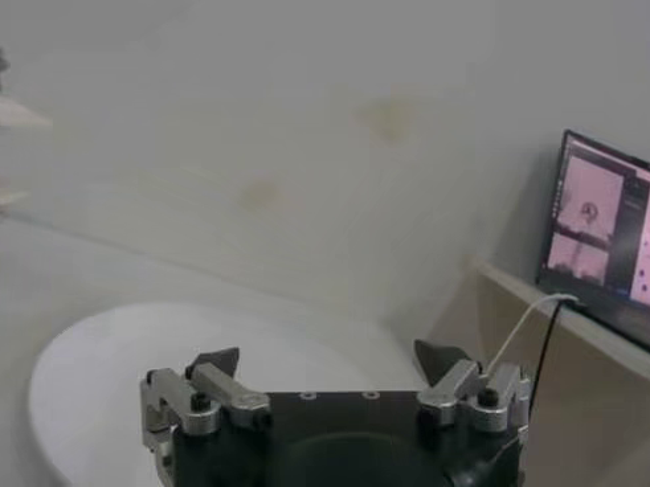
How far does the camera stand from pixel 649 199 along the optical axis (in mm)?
751

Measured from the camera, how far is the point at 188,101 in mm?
628

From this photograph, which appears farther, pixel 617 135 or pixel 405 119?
pixel 617 135

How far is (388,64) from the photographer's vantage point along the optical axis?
0.669 metres

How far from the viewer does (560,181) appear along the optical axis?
70.4 cm

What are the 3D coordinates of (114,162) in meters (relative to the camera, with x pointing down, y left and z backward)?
(-0.119, 0.308, -0.625)

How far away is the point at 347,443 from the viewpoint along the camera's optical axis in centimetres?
13.3

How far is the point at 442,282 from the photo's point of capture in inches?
30.28

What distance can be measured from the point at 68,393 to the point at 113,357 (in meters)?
0.070

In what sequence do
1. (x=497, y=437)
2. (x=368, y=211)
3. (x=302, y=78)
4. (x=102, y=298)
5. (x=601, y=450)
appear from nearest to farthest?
(x=497, y=437), (x=102, y=298), (x=302, y=78), (x=368, y=211), (x=601, y=450)

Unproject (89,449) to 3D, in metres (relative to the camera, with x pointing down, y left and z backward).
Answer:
(0.130, 0.149, -0.266)

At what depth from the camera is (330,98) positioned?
66.4cm

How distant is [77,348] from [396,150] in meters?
0.528

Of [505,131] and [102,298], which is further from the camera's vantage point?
[505,131]

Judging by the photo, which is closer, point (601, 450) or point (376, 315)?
point (376, 315)

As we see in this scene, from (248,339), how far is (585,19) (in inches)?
28.31

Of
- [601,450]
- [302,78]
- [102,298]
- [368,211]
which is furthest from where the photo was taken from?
[601,450]

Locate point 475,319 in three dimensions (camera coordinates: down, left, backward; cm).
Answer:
(13.8, -27.2, -79.7)

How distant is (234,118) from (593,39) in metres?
0.590

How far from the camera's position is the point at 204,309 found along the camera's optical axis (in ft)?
1.627

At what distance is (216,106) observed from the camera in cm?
63.6

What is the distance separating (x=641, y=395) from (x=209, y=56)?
101.3 cm

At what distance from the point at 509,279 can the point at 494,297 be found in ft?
0.158
